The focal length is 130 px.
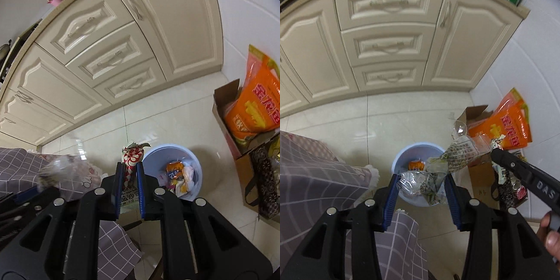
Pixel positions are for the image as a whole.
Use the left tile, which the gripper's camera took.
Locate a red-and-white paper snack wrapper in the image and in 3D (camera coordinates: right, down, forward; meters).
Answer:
(132, 159), at (-0.007, 0.019, 0.125)

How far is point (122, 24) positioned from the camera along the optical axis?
38.4 cm

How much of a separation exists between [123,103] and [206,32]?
0.712 m

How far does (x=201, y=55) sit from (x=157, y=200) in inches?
31.04

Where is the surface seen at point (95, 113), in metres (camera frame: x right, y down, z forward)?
(-0.338, -0.202, 0.950)

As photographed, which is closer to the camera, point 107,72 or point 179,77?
point 107,72

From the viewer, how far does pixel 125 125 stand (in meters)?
0.911

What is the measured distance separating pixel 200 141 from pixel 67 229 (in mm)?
727

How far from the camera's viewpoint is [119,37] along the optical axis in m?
0.445

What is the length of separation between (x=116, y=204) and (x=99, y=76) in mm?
710

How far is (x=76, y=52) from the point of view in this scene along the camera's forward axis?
1.519ft

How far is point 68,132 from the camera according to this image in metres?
1.173

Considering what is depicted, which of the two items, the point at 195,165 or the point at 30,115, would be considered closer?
the point at 195,165

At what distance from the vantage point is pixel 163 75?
27.94 inches

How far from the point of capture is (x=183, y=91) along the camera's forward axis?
800 mm

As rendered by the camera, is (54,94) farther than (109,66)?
Yes

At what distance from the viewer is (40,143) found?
4.168 ft

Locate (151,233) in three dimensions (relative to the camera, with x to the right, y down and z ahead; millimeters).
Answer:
(76, 535, 621)
